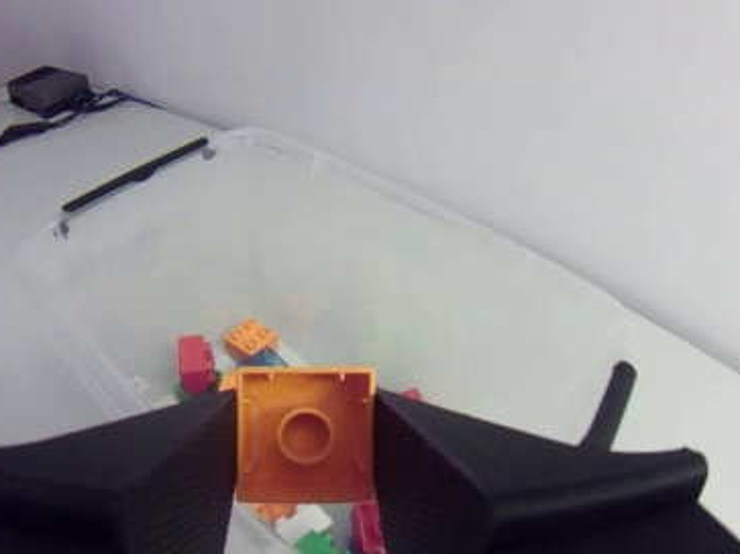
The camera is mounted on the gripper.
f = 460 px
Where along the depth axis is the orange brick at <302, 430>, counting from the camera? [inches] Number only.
3.8
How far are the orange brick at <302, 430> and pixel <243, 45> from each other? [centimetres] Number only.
61.8
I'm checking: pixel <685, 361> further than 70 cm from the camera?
no
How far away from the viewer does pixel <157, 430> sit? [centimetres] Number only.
6.0
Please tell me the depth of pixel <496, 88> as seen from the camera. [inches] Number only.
17.4
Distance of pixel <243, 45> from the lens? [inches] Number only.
22.6
